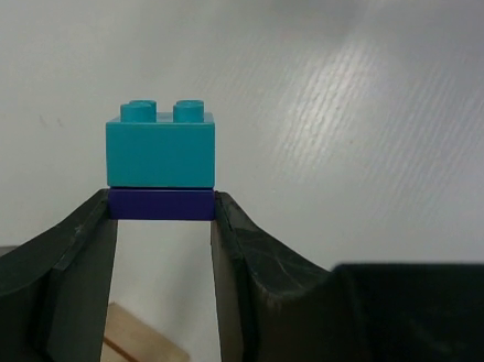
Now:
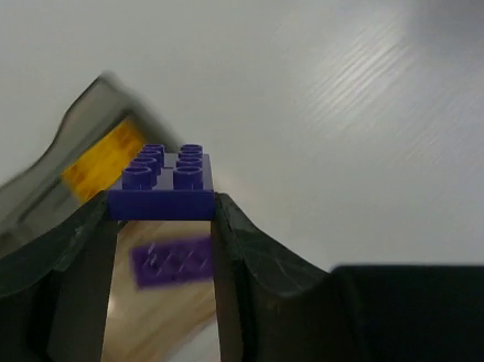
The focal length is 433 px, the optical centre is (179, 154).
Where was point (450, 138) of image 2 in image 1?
[319, 204]
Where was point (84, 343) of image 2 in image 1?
on the gripper
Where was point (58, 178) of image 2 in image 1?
out of view
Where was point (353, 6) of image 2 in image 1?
hidden
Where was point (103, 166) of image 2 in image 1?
hidden
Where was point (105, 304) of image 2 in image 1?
on the gripper
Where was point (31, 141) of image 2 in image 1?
out of view
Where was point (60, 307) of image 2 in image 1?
on the gripper
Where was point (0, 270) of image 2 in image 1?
on the gripper
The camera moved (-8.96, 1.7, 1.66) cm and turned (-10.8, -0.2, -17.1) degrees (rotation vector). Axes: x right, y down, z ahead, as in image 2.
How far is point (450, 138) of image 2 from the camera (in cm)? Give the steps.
Match in image 1: (319, 204)
Lens distortion: small
Corrected for the turn = (319, 204) rotated by (10.8, 0.2, 17.1) degrees = (310, 162)
Parallax in x = 310 - 450 = -140 px
Pixels from centre = 310 - 179 = 131 px
Depth = (focal length * move right - pixels from centre * move ahead) / parallax = (433 * (-8.96) - 131 * 1.66) / (-140) = (-3879.68 - 217.46) / (-140) = -4097.14 / (-140) = 29.3 cm
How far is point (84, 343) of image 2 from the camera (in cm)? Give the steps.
Match in image 1: it moves with the camera, so can't triangulate
Depth by eye: about 10.0 cm
